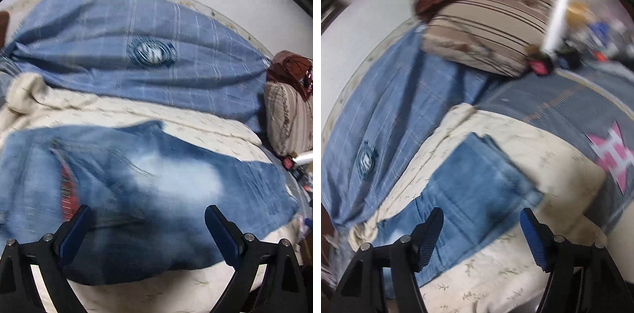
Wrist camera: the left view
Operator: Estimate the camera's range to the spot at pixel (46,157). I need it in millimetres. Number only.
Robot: 133
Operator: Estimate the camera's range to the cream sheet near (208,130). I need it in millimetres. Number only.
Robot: 389
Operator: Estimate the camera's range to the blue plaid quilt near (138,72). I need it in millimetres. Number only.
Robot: 386
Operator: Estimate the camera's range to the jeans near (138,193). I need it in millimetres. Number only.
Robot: 164
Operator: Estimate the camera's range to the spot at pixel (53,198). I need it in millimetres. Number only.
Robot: 109
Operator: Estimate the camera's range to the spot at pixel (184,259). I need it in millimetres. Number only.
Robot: 121
